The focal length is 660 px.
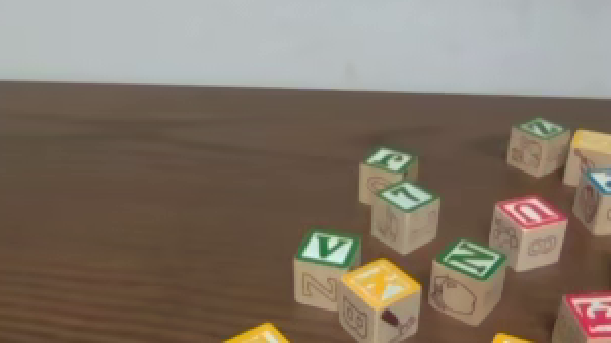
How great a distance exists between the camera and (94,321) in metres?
0.350

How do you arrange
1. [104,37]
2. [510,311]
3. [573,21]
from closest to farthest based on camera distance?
1. [510,311]
2. [573,21]
3. [104,37]

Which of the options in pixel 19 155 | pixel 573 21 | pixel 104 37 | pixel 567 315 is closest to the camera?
pixel 567 315

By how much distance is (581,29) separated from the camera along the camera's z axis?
57.3 cm

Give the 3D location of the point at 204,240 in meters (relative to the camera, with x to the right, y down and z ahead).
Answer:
(-0.065, 0.044, 0.414)

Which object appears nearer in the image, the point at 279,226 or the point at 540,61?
the point at 279,226

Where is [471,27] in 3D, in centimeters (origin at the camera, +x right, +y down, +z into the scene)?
(14.2, -12.4, 58.3)

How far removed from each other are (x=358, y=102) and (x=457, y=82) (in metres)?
0.092

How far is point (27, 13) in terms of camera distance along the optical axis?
2.068 ft

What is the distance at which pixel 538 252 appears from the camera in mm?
382

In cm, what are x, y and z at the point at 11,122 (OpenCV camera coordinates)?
(-26.3, -4.3, 57.6)

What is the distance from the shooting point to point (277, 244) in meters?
0.411

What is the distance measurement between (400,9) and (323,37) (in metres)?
0.072

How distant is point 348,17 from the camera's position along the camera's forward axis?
59.3cm

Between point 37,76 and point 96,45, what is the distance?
0.256 ft

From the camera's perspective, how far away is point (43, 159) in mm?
516

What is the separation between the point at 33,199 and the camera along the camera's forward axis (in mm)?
462

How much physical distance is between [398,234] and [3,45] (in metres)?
0.470

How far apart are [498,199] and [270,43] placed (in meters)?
0.265

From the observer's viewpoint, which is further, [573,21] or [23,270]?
[573,21]

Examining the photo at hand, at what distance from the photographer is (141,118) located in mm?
579

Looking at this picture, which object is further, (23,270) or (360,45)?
(360,45)

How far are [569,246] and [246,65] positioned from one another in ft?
1.119
